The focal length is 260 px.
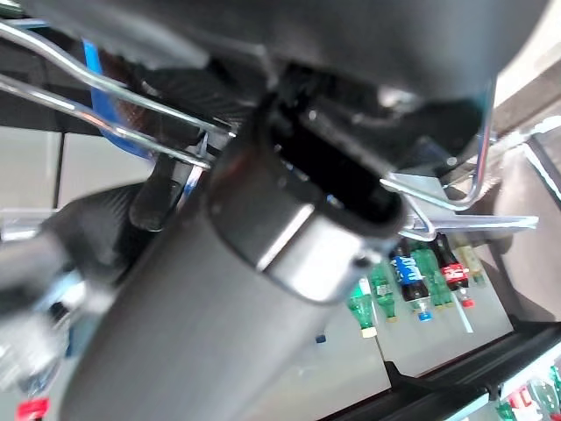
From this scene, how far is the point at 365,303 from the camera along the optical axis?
564mm

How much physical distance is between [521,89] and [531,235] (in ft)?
2.23

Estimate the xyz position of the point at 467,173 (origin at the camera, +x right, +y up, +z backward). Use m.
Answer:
(0.992, 0.255, -1.414)

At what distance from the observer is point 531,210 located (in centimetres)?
126.4

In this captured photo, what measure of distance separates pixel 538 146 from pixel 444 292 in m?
0.89

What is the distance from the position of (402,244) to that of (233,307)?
73.1 cm

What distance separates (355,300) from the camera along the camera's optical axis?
1.850 feet

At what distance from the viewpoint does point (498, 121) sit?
1.22 meters

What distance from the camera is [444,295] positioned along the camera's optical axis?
98.2 cm

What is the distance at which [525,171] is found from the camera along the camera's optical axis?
127.5cm

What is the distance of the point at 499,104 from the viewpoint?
3.987 ft

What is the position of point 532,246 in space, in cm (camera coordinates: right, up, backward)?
(121.1, -12.6, -126.0)

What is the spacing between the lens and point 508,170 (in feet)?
4.34

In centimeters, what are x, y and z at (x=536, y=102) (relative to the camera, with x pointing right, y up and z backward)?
(107.7, 50.4, -109.7)

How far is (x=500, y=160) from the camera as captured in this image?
1.35 m
